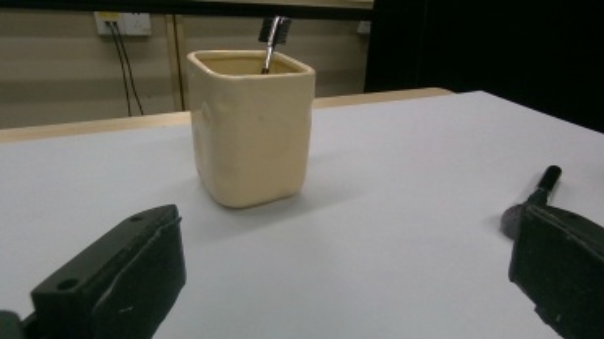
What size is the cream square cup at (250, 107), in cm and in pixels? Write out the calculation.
Physical span ≈ 13.3 cm
Opposite edges: (250, 51), (250, 205)
Span in pixels = 205 − 51 = 154 px
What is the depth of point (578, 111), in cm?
96.1
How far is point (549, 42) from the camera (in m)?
1.00
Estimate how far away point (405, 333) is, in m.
0.20
